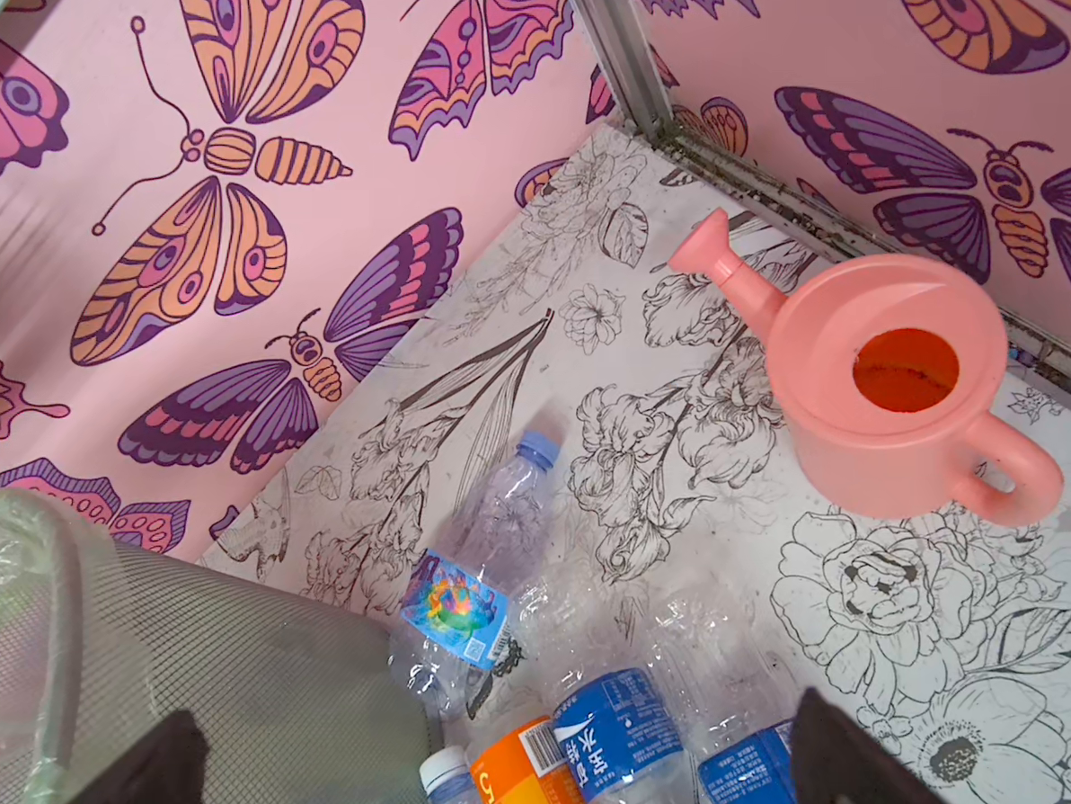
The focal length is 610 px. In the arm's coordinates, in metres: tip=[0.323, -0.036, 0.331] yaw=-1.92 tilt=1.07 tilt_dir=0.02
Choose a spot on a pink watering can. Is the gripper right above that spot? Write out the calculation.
Pink watering can: at (887, 346)
Going straight down, the gripper lands at: (819, 755)
Offset right in the image: about 0.079 m
Offset up in the image: about 0.159 m
Image right, in the arm's axes = (cos(yaw), sin(yaw)) = (cos(-1.92), sin(-1.92)) = (-0.342, -0.940)
Image up, in the arm's axes = (-sin(yaw), cos(yaw)) = (0.940, -0.342)
Move = offset right * image right + offset up * image up = 0.079 * (-0.342, -0.940) + 0.159 * (0.940, -0.342) = (0.122, -0.129) m
Goal = tip + move = (0.323, -0.036) + (0.122, -0.129) = (0.445, -0.165) m
Distance to move = sqrt(0.122^2 + (-0.129)^2) = 0.178 m
Lined up (within 0.02 m)? 0.178 >= 0.02, so no
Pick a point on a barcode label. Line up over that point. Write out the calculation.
Barcode label: at (540, 743)
Going straight down, the gripper lands at: (819, 755)
Offset right in the image: about -0.143 m
Offset up in the image: about 0.004 m
Image right, in the arm's axes = (cos(yaw), sin(yaw)) = (cos(-1.92), sin(-1.92)) = (-0.342, -0.940)
Image up, in the arm's axes = (-sin(yaw), cos(yaw)) = (0.940, -0.342)
Move = offset right * image right + offset up * image up = -0.143 * (-0.342, -0.940) + 0.004 * (0.940, -0.342) = (0.053, 0.133) m
Goal = tip + move = (0.323, -0.036) + (0.053, 0.133) = (0.376, 0.097) m
Distance to move = sqrt(0.053^2 + 0.133^2) = 0.143 m
Lined up already (within 0.02 m)? 0.143 >= 0.02, so no
